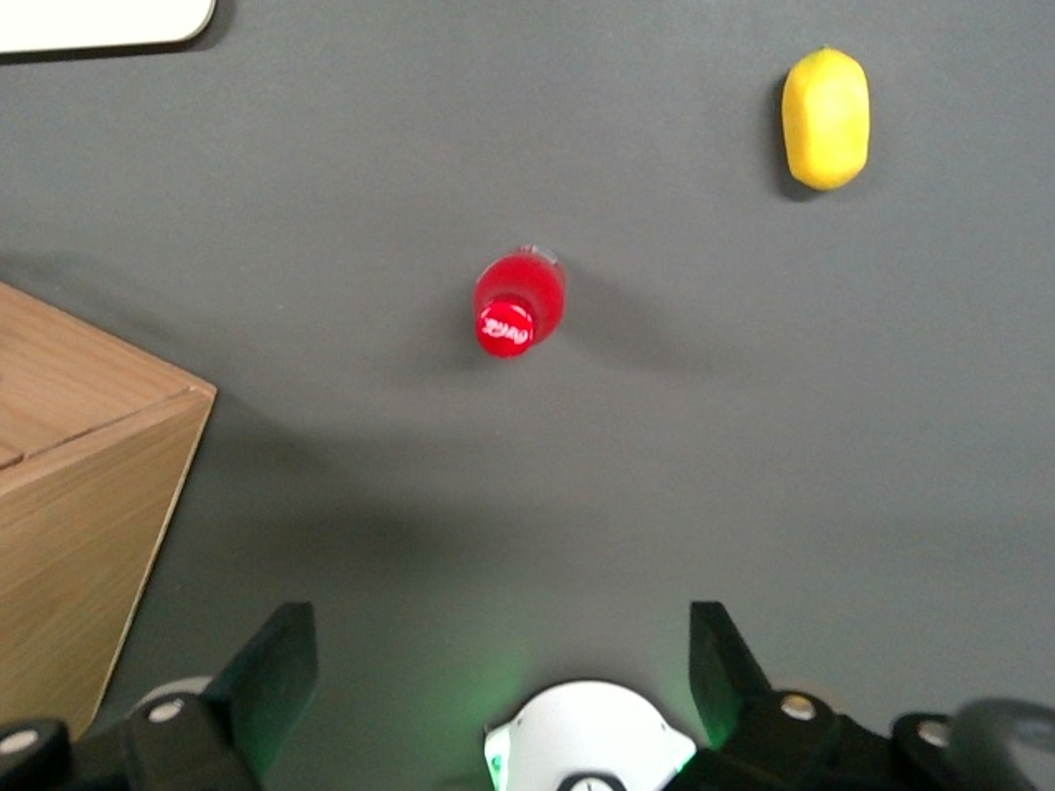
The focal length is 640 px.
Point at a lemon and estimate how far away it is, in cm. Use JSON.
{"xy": [826, 89], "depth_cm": 37.8}
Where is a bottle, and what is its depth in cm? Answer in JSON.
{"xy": [518, 297], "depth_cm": 29.3}
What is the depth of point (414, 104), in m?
0.433
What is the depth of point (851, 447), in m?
0.489
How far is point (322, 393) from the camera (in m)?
0.495
